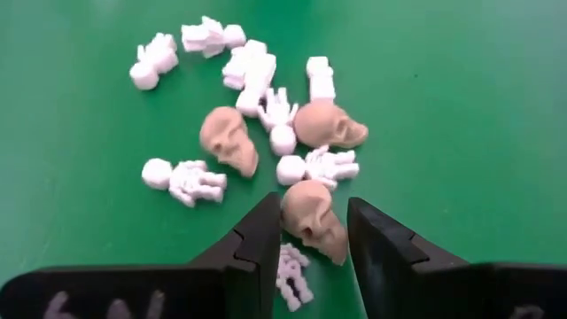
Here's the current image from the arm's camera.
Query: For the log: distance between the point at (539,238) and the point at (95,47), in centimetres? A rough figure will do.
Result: approximately 24 centimetres
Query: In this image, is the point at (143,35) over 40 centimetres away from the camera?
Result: no
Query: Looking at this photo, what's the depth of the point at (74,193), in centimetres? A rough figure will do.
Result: approximately 12 centimetres
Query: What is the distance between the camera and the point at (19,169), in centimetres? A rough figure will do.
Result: approximately 12 centimetres
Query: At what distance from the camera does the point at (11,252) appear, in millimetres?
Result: approximately 106 millimetres
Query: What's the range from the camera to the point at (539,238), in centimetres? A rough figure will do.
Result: approximately 11 centimetres
